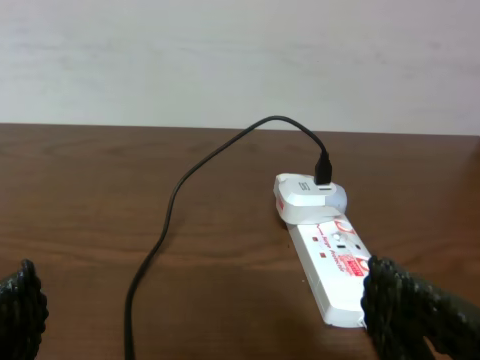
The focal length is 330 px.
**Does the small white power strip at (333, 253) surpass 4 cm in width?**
yes

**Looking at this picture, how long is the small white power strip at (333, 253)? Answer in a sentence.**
Measured along its longest side, the small white power strip at (333, 253) is about 15.6 cm.

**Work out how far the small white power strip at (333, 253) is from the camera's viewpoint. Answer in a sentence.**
The small white power strip at (333, 253) appears at a camera distance of 30.1 cm.

